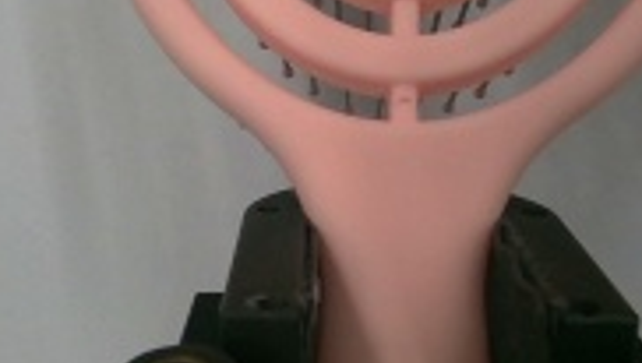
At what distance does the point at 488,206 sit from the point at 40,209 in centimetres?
8.8

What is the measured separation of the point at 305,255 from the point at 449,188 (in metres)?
0.02

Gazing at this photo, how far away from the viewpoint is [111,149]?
14.3cm

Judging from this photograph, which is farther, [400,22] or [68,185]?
[68,185]

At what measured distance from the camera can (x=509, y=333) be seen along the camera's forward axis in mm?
79

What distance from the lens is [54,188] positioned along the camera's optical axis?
141mm

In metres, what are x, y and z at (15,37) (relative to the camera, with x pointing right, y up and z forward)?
(-0.058, 0.028, 0.146)

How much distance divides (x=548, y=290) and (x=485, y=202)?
0.02m

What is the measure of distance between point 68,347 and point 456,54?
0.293ft

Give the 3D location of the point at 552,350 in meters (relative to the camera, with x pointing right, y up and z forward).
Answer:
(0.021, -0.015, 0.069)

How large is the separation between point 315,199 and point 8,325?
0.08 m

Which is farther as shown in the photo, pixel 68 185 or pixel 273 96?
pixel 68 185

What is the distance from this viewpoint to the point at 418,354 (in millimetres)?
83

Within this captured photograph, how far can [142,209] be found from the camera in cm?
14.1

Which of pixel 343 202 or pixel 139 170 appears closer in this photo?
pixel 343 202

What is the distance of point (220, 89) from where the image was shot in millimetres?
89

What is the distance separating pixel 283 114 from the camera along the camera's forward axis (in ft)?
0.29

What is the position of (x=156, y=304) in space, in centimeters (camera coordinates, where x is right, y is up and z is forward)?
(-3.0, -2.2, 13.8)

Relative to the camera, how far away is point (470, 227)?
87 millimetres

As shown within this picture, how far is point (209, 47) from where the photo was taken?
8.9 cm
